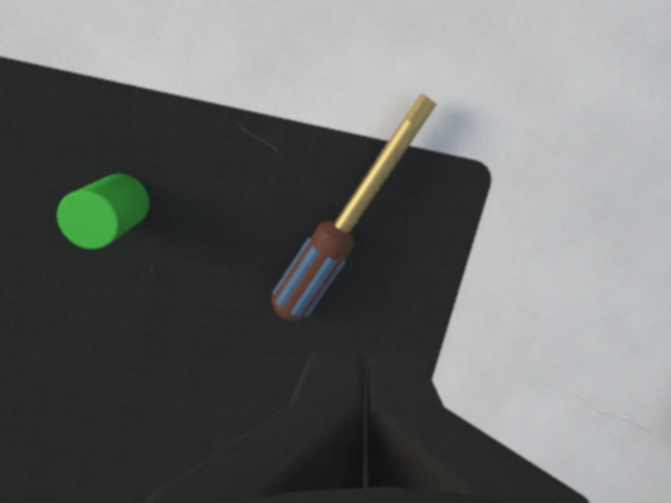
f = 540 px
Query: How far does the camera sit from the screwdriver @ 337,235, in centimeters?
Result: The range from the camera to the screwdriver @ 337,235 is 19.6 centimeters.
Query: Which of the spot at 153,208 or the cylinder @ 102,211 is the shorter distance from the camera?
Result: Of the spot at 153,208 and the cylinder @ 102,211, the camera is closer to the cylinder @ 102,211.
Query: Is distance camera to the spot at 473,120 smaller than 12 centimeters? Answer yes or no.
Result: No
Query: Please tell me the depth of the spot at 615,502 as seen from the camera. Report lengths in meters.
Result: In camera coordinates, the spot at 615,502 has a depth of 0.249 meters.
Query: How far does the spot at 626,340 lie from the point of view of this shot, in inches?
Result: The range from the camera to the spot at 626,340 is 8.7 inches.
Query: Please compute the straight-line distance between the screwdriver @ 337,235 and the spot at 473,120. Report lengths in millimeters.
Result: A straight line from the screwdriver @ 337,235 to the spot at 473,120 would be 64 millimeters long.
